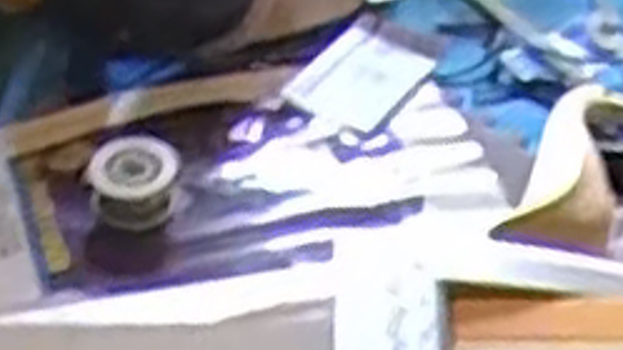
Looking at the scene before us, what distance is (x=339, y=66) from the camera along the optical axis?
43.33 inches

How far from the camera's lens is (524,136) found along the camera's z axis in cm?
105.6

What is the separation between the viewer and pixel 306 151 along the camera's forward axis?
104.3 centimetres

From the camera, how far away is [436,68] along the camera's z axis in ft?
3.580

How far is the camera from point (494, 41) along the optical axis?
1.111 meters

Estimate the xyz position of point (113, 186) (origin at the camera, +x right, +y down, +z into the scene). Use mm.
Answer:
(-121, 7, 994)

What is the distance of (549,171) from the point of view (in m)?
0.988

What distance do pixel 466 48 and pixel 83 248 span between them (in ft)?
0.970

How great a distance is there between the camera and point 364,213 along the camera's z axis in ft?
3.277

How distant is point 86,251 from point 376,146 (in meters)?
0.202

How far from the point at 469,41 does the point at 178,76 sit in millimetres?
198

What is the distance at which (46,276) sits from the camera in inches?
37.40

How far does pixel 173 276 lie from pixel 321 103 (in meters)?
0.192

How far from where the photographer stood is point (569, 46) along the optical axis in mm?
1112

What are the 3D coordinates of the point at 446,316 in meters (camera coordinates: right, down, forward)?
(0.055, 0.058, 0.674)

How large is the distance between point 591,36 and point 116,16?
32.1 centimetres

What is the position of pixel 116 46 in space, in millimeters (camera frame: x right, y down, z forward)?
(-130, -86, 1084)

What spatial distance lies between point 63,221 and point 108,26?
147 millimetres
